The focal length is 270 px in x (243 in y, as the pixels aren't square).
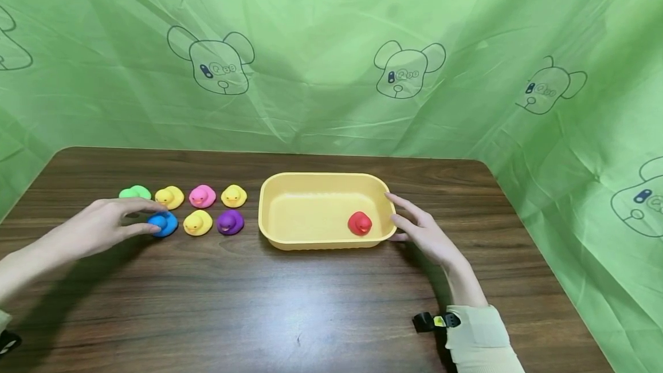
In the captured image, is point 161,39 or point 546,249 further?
point 546,249

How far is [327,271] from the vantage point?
1.524ft

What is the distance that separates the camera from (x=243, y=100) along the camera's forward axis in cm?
49.0

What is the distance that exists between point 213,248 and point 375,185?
32.7cm

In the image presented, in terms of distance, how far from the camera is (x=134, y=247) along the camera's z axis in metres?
0.45

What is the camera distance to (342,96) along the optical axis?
502 mm

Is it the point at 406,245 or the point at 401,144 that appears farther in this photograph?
the point at 401,144

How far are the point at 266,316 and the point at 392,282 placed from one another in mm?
220

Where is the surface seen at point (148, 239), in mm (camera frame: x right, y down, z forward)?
(-318, 102, 462)

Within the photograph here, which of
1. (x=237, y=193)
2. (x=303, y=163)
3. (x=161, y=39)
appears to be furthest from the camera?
(x=303, y=163)

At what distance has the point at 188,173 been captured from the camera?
0.56 metres

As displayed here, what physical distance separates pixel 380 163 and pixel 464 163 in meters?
0.24

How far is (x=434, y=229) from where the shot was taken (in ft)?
1.44

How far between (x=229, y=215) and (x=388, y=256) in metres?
0.30

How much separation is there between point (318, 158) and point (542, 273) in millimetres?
538

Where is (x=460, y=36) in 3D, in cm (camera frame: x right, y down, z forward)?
(20.4, -26.2, 42.4)

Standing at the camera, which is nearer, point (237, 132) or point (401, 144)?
point (237, 132)

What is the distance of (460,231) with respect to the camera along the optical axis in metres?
0.55

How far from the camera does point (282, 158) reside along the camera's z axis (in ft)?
2.07

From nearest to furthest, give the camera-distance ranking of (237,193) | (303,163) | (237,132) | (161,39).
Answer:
(161,39) < (237,193) < (237,132) < (303,163)

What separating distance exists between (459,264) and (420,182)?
0.869ft

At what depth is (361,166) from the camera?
652mm

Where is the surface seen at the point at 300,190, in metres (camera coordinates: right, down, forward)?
(-0.060, 0.009, 0.526)
